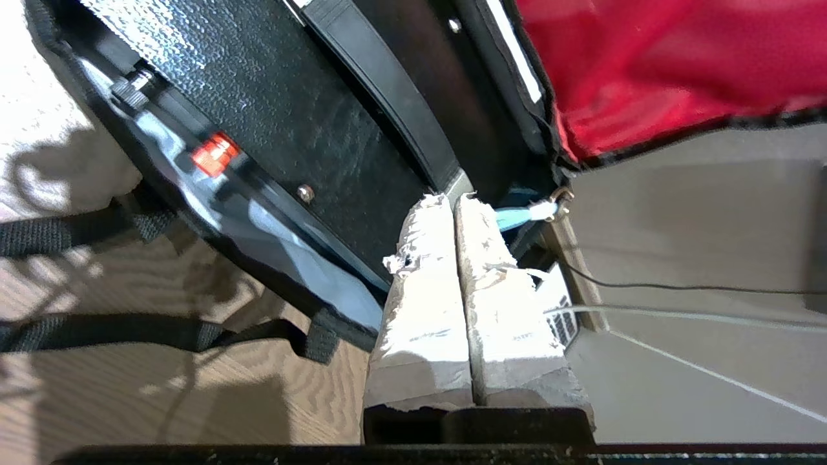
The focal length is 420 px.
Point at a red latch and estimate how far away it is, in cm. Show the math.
Pixel: (217, 153)
Edges: (200, 170), (230, 139)
Apparent span = sqrt((230 - 200)^2 + (170 - 139)^2) = 43 px
Real span ≈ 2.3 cm
Depth = focal length * real span / apparent span = 420 * 2.3 / 43 = 22.5 cm
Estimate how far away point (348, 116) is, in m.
0.259
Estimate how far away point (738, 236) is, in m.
0.383
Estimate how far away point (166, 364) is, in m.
0.339
